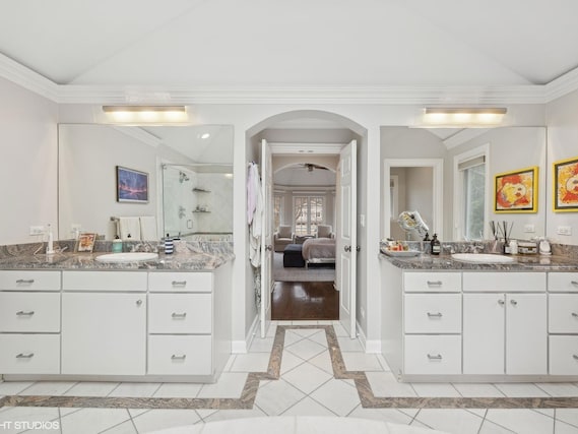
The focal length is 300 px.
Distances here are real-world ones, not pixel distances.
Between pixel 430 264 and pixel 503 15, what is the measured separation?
1857mm

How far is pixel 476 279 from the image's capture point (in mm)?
2103

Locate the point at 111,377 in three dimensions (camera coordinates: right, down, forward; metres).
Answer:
(-1.28, 1.16, 2.22)

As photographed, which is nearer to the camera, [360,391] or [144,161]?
[360,391]

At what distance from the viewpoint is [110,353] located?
2180mm

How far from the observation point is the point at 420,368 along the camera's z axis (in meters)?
2.12

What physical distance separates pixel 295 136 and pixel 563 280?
2.83 m

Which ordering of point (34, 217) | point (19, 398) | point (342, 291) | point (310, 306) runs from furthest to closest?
point (310, 306)
point (342, 291)
point (34, 217)
point (19, 398)

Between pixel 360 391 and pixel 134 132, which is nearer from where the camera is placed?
pixel 360 391

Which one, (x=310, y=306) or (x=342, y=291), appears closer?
(x=342, y=291)

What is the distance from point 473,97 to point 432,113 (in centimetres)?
40

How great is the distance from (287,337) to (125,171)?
2.24m

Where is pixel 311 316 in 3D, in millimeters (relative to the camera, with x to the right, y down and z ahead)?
(281, 1222, 3681)

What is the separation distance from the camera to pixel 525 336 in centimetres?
209

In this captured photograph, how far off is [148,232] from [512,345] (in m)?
3.09

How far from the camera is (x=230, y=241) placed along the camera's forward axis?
2.77 meters

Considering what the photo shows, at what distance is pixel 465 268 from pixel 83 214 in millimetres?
3244

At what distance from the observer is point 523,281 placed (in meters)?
2.09

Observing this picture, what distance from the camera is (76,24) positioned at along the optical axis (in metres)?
2.26

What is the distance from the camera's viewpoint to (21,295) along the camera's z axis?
7.27ft

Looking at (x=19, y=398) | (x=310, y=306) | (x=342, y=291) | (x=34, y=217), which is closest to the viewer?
(x=19, y=398)

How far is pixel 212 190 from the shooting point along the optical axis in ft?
9.22

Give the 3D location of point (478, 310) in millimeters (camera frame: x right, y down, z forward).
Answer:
(1364, 670, 2101)
